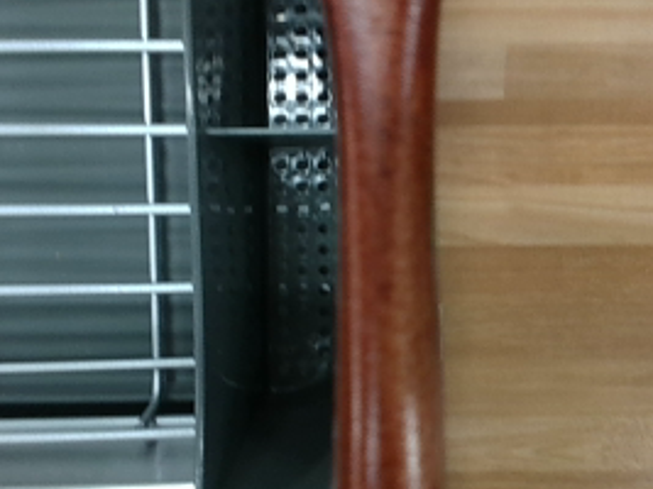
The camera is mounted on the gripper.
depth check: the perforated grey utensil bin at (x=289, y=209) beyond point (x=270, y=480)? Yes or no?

yes

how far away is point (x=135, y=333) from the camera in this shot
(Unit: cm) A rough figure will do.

Roughly 30 centimetres from the viewpoint.

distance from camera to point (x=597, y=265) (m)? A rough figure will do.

Depth: 0.34 metres.

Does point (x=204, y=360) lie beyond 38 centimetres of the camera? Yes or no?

no

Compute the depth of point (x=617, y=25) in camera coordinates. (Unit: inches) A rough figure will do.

Around 13 inches.

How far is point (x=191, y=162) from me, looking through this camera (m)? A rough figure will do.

Roughly 0.18 metres from the viewpoint.

